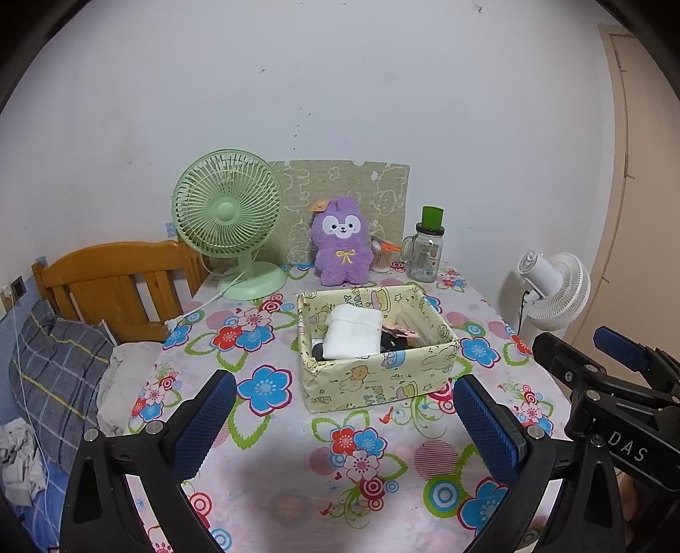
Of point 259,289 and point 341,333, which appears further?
point 259,289

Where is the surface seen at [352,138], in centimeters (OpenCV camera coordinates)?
(2.3, -39.8, 56.9)

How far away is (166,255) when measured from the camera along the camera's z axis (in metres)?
0.612

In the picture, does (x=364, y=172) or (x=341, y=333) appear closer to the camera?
(x=341, y=333)

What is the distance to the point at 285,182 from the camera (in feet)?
1.997

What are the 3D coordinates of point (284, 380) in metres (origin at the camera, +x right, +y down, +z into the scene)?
(-0.087, 0.123, 0.367)

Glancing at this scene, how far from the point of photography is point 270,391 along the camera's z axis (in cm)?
34.7

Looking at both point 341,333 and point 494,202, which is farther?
point 494,202

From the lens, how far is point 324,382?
0.903 ft

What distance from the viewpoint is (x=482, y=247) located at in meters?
0.769

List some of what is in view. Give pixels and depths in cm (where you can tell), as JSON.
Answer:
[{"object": "pale yellow cartoon-print box", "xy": [374, 383], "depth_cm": 30.1}, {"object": "folded white cloth", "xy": [354, 336], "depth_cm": 32.7}, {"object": "bed", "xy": [64, 349]}, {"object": "floral tablecloth", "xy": [298, 468], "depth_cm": 25.1}, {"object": "green desk fan", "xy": [232, 221], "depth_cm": 42.4}, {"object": "purple plush bunny", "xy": [340, 245], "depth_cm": 59.0}]

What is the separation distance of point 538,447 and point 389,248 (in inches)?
23.58

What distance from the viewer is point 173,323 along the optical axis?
0.449 metres

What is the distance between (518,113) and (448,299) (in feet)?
2.197

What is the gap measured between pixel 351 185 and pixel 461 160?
33.6 cm

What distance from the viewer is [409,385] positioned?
1.044 feet

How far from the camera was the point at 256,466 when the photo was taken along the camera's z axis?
248mm

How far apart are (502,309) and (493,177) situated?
532 millimetres
